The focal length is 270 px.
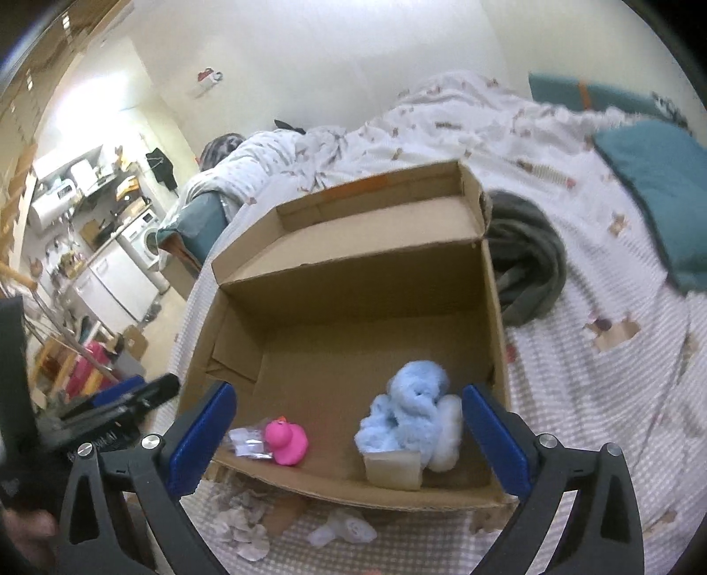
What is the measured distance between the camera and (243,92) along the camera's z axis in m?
1.177

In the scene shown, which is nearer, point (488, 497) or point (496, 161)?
point (488, 497)

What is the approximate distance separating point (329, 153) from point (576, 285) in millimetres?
1086

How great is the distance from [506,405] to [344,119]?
5.452 feet

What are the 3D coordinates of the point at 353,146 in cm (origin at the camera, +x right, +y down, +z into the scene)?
(0.8, -70.6, 104.9)

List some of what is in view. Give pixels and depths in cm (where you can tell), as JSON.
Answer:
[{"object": "small beige card", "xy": [391, 469], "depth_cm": 17.4}, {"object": "clear plastic bag", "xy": [248, 442]}]

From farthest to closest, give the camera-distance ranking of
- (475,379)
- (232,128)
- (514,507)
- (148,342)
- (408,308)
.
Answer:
1. (148,342)
2. (232,128)
3. (408,308)
4. (475,379)
5. (514,507)

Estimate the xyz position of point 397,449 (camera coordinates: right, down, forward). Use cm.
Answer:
(3.5, 10.8, 18.5)

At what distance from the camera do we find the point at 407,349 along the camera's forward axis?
10.82 inches

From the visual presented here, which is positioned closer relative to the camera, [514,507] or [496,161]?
[514,507]

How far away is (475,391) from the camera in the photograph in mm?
99

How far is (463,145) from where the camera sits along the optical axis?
1.998 feet

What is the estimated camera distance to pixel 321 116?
130.7cm

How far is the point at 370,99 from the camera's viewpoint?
48.45 inches

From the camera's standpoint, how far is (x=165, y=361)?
4.926ft

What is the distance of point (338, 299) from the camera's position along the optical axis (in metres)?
0.282

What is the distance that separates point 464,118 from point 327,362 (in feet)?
3.463

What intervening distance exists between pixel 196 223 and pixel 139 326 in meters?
2.237
